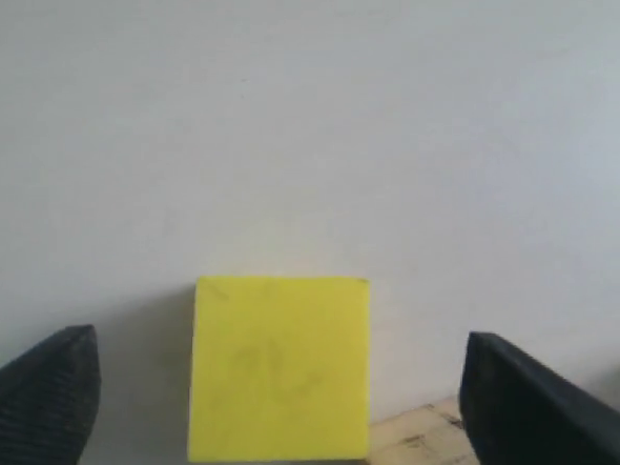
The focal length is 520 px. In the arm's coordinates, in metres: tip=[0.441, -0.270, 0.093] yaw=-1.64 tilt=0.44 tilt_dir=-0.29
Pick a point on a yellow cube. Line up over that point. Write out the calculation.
Yellow cube: pixel (280, 388)
Spot straight below the gripper: (270, 335)
Offset right in the picture ≈ 0.004 m
Offset up in the picture ≈ -0.017 m
Picture right, in the arm's axes = (cos(yaw), sin(yaw)) = (cos(-1.64), sin(-1.64)) = (-0.069, -0.998)
Picture up, in the arm's axes = (-sin(yaw), cos(yaw)) = (0.998, -0.069)
Move = offset right × picture right + offset up × picture up = 0.004 × (-0.069, -0.998) + (-0.017) × (0.998, -0.069) = (-0.017, -0.003) m
Goal = tip + move = (0.441, -0.270) + (-0.017, -0.003) = (0.424, -0.273) m
Length of the move = √((-0.017)² + (-0.003)²) = 0.017 m
Lined up already (within 0.02 m)? 0.017 < 0.02, so yes
